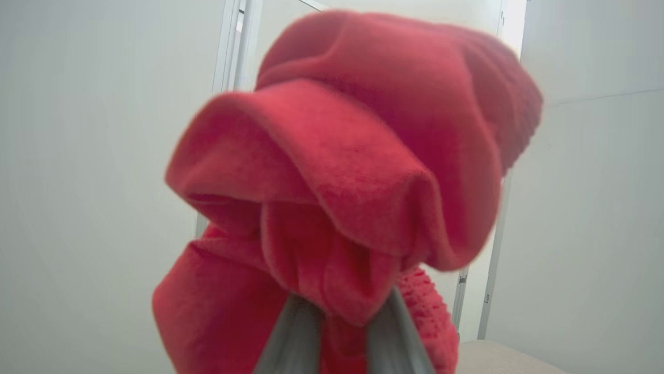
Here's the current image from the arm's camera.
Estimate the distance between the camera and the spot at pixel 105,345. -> 22.4 in or so.
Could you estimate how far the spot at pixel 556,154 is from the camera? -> Roughly 29.0 in from the viewpoint.
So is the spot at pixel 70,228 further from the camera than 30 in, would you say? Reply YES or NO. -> NO.
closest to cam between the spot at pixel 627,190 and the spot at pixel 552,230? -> I'd say the spot at pixel 627,190.
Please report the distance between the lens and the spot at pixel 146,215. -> 23.1 in, roughly.
